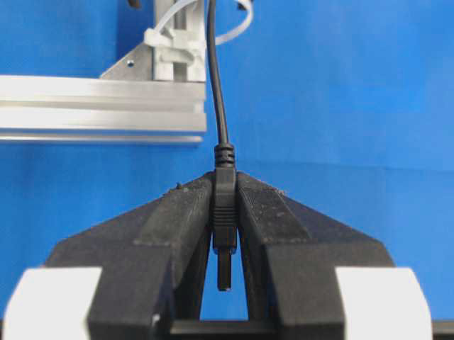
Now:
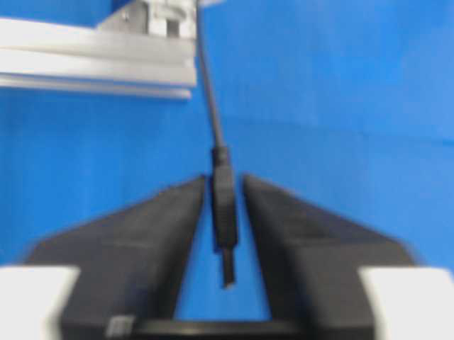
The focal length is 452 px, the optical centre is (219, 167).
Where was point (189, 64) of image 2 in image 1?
[199, 108]
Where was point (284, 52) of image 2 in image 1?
[300, 87]
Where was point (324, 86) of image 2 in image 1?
[344, 121]
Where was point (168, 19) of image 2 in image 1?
[175, 62]
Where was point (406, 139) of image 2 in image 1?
[437, 173]
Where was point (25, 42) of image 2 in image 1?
[25, 96]
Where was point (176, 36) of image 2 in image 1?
[184, 80]
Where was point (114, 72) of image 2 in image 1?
[119, 122]
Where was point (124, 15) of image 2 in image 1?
[129, 61]
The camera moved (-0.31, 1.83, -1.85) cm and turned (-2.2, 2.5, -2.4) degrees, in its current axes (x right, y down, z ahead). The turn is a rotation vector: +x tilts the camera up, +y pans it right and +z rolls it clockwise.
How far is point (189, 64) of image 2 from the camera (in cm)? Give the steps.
Same point in image 1: (199, 108)
Lens distortion: small
Corrected for the turn = (199, 108) rotated by (2.2, -2.5, 2.4) degrees = (182, 89)
Disparity in y = 89 − 64 = 25 px
Pixels from centre = 89 − 167 = -78 px
Depth = (focal length × move down − pixels from centre × move ahead) / disparity = (452 × 1.83 − (-78) × (-1.85)) / 25 = (827.16 − 144.3) / 25 = 682.86 / 25 = 27.3 cm
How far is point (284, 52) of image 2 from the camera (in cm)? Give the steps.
Same point in image 1: (300, 87)
Lens distortion: small
Corrected for the turn = (300, 87) rotated by (2.2, -2.5, 2.4) degrees = (284, 73)
Disparity in y = 73 − 52 = 21 px
Pixels from centre = 73 − 167 = -94 px
Depth = (focal length × move down − pixels from centre × move ahead) / disparity = (452 × 1.83 − (-94) × (-1.85)) / 21 = (827.16 − 173.9) / 21 = 653.26 / 21 = 31.1 cm
